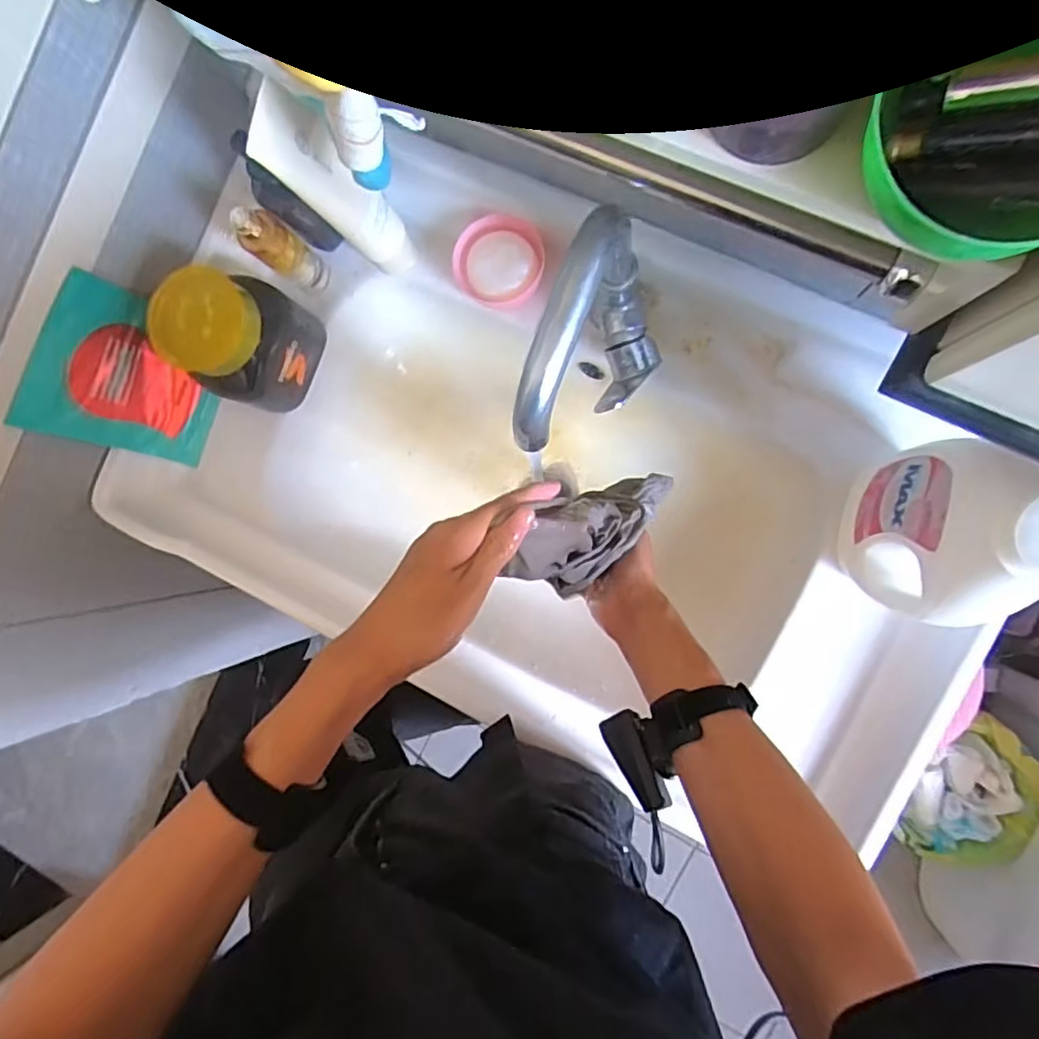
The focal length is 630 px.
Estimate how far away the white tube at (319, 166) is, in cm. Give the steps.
Edge pixels: (252, 111), (418, 256)
Real size: about 18.7 cm
Size in pixels = sqrt((418 - 252)^2 + (256 - 111)^2) = 220 px
Distance from the camera = focal length * real size / size in pixels = 630 * 18.7 / 220 = 53.5 cm
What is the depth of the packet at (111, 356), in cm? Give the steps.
Edge pixels: (34, 343), (217, 410)
Real size: about 19.1 cm
Size in pixels = sqrt((217 - 34)^2 + (410 - 343)^2) = 195 px
Distance from the camera = focal length * real size / size in pixels = 630 * 19.1 / 195 = 61.7 cm
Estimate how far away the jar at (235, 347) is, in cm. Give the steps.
Edge pixels: (147, 303), (317, 370)
Real size: about 17.4 cm
Size in pixels = sqrt((317 - 147)^2 + (370 - 303)^2) = 183 px
Distance from the camera = focal length * real size / size in pixels = 630 * 17.4 / 183 = 59.9 cm
